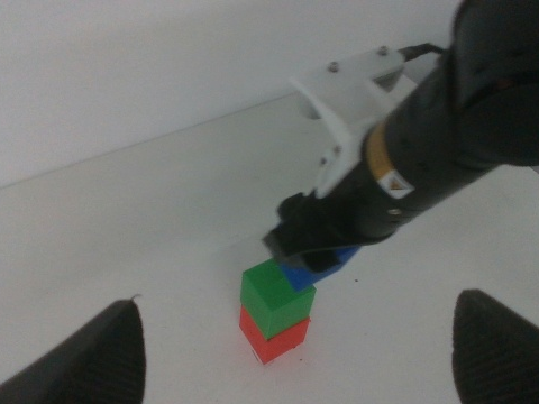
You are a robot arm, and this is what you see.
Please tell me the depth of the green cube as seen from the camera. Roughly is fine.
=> 44 cm
